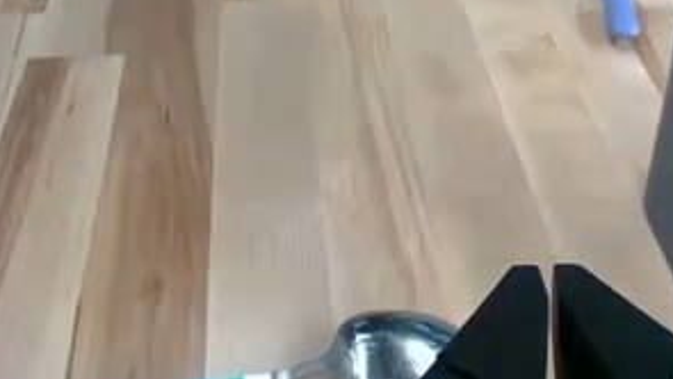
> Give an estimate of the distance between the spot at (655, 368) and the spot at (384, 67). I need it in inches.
About 12.8 inches, straight-line.
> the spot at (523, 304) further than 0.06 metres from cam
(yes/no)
Yes.
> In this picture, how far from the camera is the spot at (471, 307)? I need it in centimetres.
It's 27.8 centimetres away.
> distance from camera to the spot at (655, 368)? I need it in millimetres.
I'd say 68 millimetres.
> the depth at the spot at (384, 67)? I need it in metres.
About 0.383 metres from the camera.
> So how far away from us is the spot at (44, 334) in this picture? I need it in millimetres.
Around 278 millimetres.
